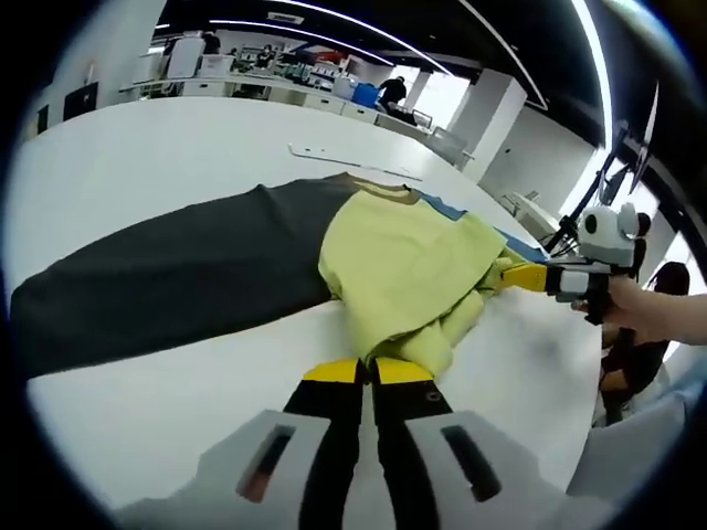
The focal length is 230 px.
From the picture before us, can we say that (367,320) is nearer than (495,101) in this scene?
Yes

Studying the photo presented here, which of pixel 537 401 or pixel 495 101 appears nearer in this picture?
pixel 537 401

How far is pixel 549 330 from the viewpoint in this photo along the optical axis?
0.247 metres

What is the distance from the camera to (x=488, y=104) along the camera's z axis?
304.9cm

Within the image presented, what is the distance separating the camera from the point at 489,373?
6.17 inches

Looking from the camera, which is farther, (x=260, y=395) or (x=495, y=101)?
(x=495, y=101)

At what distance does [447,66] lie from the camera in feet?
12.659

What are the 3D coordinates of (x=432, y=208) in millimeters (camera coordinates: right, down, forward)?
(109, -82, 360)

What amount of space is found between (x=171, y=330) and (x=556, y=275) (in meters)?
0.303

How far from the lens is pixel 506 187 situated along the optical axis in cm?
403.0

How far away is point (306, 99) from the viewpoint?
5.647ft

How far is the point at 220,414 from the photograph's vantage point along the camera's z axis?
0.250ft

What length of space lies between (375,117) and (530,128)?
3712mm

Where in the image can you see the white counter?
(166,144)

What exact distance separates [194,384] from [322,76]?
239.79 inches

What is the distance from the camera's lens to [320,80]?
167.01 inches

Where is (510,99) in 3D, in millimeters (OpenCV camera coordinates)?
(2650, -2878, 2854)

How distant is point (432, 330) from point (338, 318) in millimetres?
61
